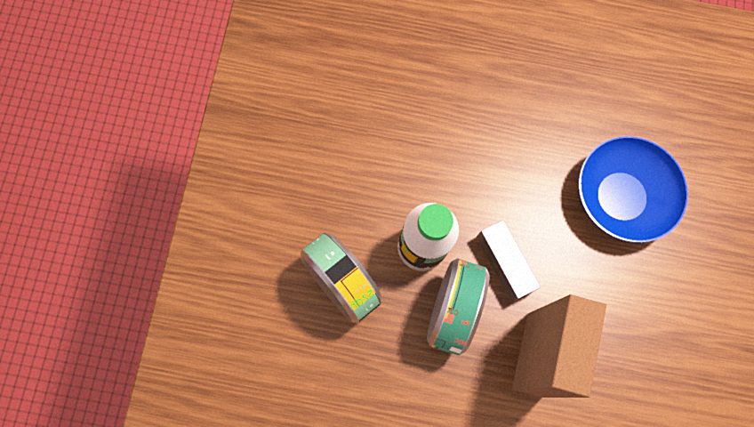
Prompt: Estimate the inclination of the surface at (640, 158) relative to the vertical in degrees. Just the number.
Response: 51

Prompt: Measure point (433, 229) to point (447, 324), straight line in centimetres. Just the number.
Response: 8

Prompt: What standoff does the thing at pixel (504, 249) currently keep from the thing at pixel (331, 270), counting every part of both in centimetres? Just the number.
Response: 12

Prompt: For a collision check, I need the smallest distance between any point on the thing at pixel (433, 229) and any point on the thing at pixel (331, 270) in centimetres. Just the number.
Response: 5

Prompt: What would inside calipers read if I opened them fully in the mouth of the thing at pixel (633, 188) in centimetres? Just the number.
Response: 11

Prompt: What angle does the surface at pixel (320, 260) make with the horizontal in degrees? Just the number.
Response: 26

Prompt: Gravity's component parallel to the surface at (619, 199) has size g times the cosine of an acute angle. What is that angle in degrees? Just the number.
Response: 90

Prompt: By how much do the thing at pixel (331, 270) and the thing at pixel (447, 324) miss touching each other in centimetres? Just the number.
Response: 5

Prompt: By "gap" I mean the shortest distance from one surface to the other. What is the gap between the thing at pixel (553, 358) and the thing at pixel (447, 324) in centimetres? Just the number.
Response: 6

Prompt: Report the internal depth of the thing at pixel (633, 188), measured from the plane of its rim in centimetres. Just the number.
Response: 3

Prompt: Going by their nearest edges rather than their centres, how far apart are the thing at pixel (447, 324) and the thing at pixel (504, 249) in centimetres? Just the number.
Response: 2

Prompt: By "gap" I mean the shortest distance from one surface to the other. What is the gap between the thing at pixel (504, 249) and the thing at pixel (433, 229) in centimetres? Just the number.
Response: 3

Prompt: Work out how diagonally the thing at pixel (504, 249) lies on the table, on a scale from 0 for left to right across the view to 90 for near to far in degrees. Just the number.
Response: 63

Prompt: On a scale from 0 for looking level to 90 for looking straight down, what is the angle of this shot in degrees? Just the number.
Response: 75

